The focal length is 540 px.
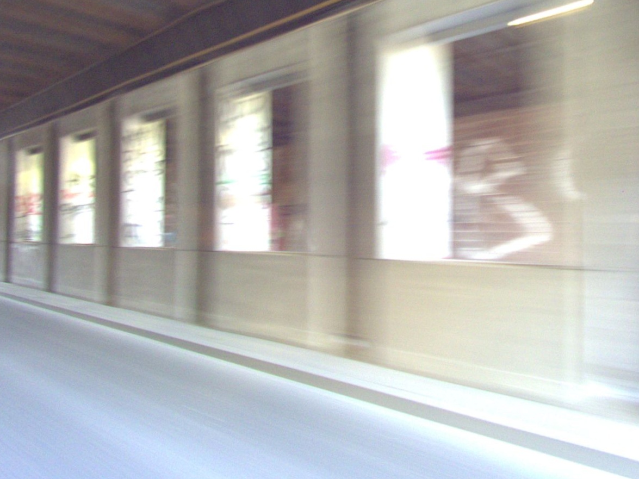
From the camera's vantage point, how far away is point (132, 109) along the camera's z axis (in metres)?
9.84

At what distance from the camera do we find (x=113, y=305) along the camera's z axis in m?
10.7

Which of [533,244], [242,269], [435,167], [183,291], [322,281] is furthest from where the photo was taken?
[533,244]

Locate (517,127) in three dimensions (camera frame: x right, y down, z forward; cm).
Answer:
(412, -225, 1084)

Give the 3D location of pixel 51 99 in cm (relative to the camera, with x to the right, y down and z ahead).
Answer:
(-597, -308, 1269)

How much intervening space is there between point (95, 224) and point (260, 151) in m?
4.61

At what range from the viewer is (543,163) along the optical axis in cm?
1068

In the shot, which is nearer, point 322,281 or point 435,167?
point 435,167

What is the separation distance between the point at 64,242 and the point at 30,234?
3.15 meters

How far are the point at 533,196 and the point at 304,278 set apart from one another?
21.1 ft

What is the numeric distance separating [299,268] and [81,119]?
733 centimetres

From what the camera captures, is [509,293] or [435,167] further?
[435,167]

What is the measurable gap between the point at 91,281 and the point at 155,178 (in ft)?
7.99

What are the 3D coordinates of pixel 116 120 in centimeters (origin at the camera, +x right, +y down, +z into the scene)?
(-376, -218, 1050)

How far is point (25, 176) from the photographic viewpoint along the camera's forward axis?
14763 millimetres

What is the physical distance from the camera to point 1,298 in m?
13.2

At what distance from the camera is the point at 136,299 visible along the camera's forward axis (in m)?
9.68

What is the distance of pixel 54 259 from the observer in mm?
12945

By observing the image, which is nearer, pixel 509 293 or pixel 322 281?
pixel 509 293

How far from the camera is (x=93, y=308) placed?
1073cm

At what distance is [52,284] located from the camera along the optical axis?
12970 mm

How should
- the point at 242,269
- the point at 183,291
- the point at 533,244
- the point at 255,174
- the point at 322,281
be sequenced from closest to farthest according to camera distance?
1. the point at 322,281
2. the point at 242,269
3. the point at 255,174
4. the point at 183,291
5. the point at 533,244

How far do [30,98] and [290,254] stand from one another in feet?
29.9
